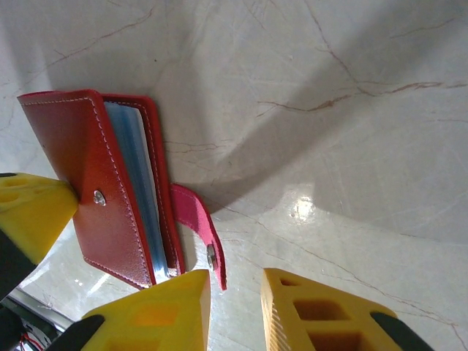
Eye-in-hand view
Operator: For alignment with the card holder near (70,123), what lateral step should the arm take? Tell me briefly.
Robot: Probably 2.9 in to the left.
Operator: Tell me the along-axis distance from the gripper's tips to the card holder. Tell me briefly.
Robot: Roughly 2.2 in ahead of the tips.
